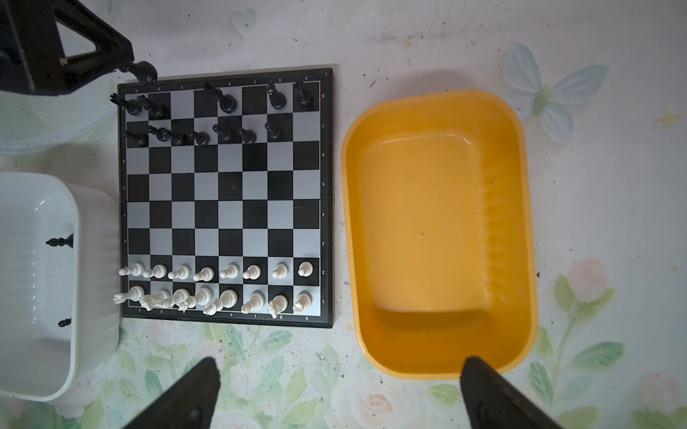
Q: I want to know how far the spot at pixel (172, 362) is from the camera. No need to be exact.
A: 13 in
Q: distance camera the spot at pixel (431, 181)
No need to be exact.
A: 12 in
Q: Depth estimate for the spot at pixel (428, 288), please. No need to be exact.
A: 11 in
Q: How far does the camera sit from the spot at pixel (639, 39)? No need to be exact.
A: 11 in
